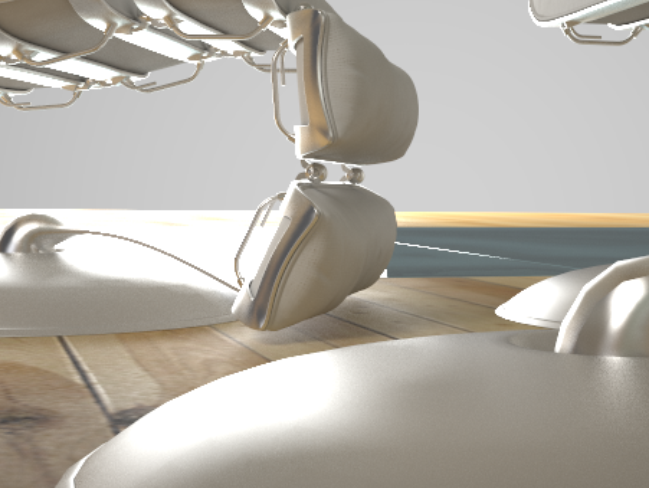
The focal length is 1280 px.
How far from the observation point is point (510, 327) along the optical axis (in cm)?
131

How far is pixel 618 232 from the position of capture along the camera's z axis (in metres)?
4.21

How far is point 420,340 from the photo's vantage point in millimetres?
691

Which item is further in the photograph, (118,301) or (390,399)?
(118,301)

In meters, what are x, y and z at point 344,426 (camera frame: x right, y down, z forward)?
(0.01, 0.07, 0.52)

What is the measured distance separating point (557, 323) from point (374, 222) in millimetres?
247

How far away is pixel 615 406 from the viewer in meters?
0.51

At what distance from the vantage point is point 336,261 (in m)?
1.17

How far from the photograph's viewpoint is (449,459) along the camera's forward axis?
1.54 feet

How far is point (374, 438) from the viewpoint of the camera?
19.6 inches

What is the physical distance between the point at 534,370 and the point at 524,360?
2cm

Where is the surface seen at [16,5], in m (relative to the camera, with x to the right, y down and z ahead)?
(-0.28, -0.22, 1.19)

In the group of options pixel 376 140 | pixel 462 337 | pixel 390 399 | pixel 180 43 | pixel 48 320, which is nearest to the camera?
pixel 390 399

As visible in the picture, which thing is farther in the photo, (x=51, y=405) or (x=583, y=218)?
(x=583, y=218)

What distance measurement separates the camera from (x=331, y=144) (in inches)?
44.4

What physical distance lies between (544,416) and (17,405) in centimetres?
44

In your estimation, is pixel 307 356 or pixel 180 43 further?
pixel 180 43

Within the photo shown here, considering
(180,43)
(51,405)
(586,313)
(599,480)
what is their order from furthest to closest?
(180,43) → (51,405) → (586,313) → (599,480)

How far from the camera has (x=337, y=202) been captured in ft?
4.19

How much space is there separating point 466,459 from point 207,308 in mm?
890

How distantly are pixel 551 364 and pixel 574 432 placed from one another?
0.09 meters

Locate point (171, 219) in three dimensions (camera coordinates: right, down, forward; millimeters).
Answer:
(-610, -101, 5186)

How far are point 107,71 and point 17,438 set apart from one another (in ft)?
2.77
